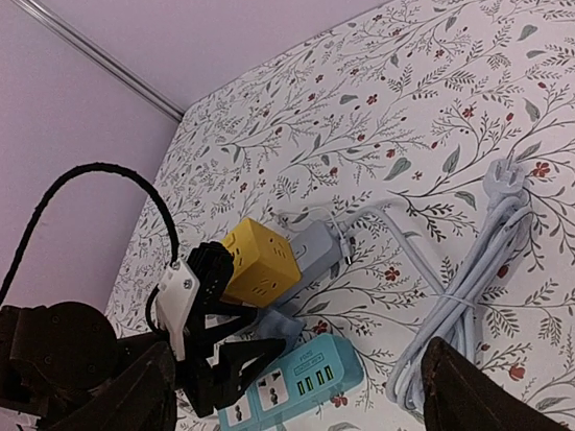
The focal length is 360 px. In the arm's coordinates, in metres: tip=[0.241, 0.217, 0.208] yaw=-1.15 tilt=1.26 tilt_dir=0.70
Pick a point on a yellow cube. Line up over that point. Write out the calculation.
Yellow cube: pixel (265, 263)
Spot straight below the gripper: (474, 385)
Gap right in the image ~ -0.137 m
Gap up in the image ~ 0.128 m
Image right, in the arm's axes = (cos(yaw), sin(yaw)) = (cos(-1.15), sin(-1.15)) = (0.408, -0.913)
Image up, in the arm's axes = (-sin(yaw), cos(yaw)) = (0.913, 0.408)
Move = gap right * image right + gap up * image up = -0.137 * (0.408, -0.913) + 0.128 * (0.913, 0.408) = (0.061, 0.177) m
Goal = tip + move = (0.241, 0.217) + (0.061, 0.177) = (0.302, 0.394) m
Length of the move = sqrt(0.061**2 + 0.177**2) = 0.187 m
Lined up before moving (within 0.02 m)? 0.187 >= 0.02, so no
